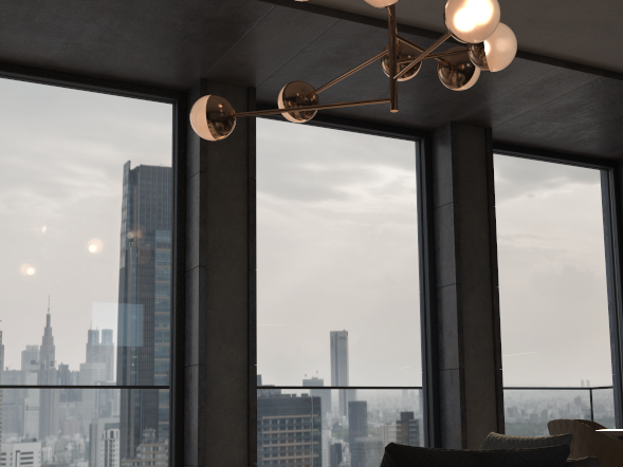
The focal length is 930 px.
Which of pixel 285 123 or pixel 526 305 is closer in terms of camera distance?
pixel 285 123

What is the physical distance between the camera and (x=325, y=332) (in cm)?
638

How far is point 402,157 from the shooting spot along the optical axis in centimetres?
694

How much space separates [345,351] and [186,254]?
4.30ft

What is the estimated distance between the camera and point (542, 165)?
7.54 metres

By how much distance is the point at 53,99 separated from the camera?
5846 mm

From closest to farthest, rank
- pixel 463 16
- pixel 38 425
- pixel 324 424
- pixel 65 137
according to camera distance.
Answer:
1. pixel 463 16
2. pixel 38 425
3. pixel 65 137
4. pixel 324 424

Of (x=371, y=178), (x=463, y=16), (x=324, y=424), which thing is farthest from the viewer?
(x=371, y=178)

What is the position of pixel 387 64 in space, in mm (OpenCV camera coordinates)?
(351, -771, 4316)

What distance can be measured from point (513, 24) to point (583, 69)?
0.83 metres

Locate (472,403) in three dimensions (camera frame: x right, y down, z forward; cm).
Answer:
(113, 120, 648)

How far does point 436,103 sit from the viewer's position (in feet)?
21.2

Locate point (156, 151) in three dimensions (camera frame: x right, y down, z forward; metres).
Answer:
(-0.99, -0.52, 6.08)

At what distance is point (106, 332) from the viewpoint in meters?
5.71

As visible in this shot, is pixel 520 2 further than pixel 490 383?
No

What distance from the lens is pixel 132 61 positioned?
5.73m

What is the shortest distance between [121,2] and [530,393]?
13.7 feet

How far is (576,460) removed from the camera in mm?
3488

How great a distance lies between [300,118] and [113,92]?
2.11 metres

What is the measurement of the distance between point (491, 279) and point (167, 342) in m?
2.41

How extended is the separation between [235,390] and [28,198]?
66.6 inches

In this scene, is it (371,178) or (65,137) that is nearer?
(65,137)

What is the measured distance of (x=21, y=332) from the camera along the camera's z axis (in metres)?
5.49
